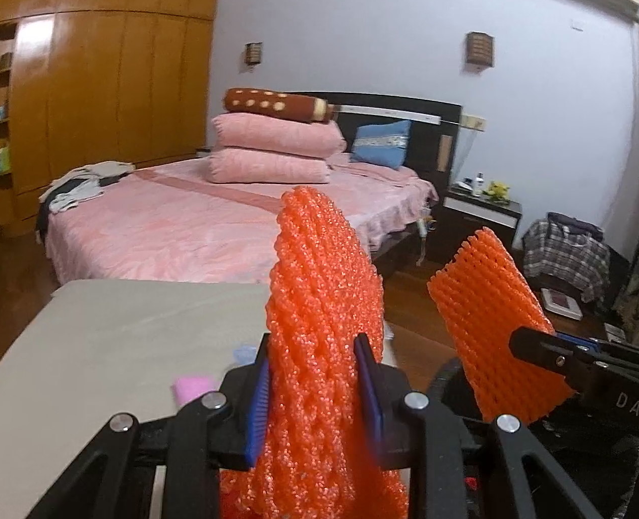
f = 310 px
(1) Could you check which is nearer to the camera, the point at x=164, y=60 or the point at x=73, y=171?
A: the point at x=164, y=60
B: the point at x=73, y=171
Solution: B
(2) I want to know how far the point at x=530, y=74 is from the point at x=164, y=60.
A: 0.92 m
B: 0.48 m
C: 1.77 m
D: 3.39 m
Solution: D
(3) Measure the point at x=393, y=112 to the point at x=405, y=13, straight line.
A: 0.45 m
B: 0.23 m
C: 0.87 m
D: 1.69 m
Solution: C
(4) Check which of the point at x=263, y=326 and the point at x=393, y=112 is farther from the camera.
A: the point at x=393, y=112
B: the point at x=263, y=326
Solution: A
(5) Distance of the point at x=405, y=13 from the lens?
A: 2.94 m
B: 4.93 m
C: 1.04 m
D: 1.75 m
Solution: D
(6) Between the point at x=367, y=90 and the point at x=530, y=74, which is further from where the shot was taken?
A: the point at x=367, y=90
B: the point at x=530, y=74
Solution: A
